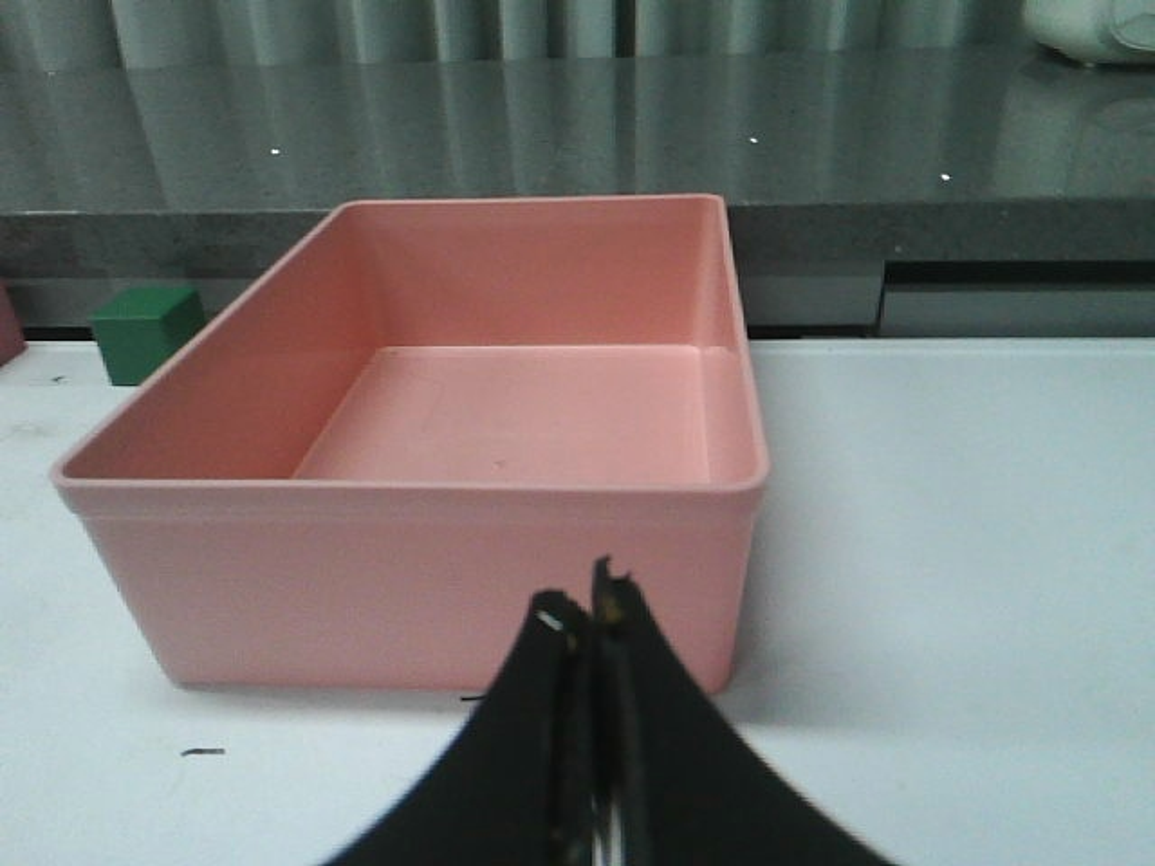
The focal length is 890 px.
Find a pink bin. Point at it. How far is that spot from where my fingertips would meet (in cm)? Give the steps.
Where the fingertips would meet: pixel (594, 655), depth ≈ 11.7 cm
Pink bin: pixel (434, 540), depth ≈ 29.6 cm
Forward = object depth - fingertip depth = 29.6 - 11.7 = 17.9 cm
Right of the fingertips ≈ -4.9 cm
Down from the fingertips ≈ 1.1 cm
Total distance = sqrt(forward^2 + right^2 + down^2) = sqrt(17.9^2 + (-4.9)^2 + 1.1^2) = 18.6 cm
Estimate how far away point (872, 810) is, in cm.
29.1
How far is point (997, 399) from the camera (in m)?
0.512
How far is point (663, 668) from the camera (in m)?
0.090
